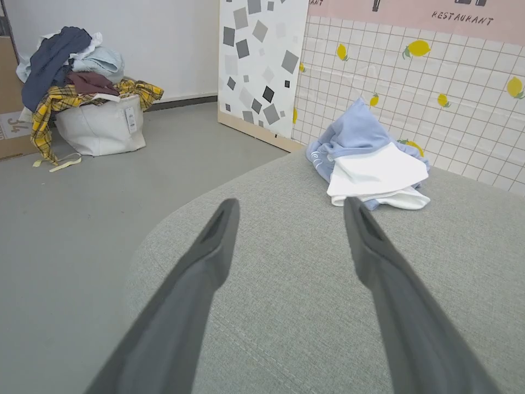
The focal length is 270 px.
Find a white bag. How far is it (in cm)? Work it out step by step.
Position in the image: (96, 126)
Edge pixels: (96, 105), (107, 155)
Span in pixels = sqrt((107 - 96)^2 + (155 - 105)^2) = 51 px
True span ≈ 22.3 cm
Depth = focal length * true span / span in pixels = 270 * 22.3 / 51 = 118.1 cm
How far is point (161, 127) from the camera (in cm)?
152.3
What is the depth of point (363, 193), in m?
0.353
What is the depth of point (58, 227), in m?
0.796
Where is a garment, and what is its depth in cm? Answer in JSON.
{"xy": [353, 129], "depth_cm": 36.1}
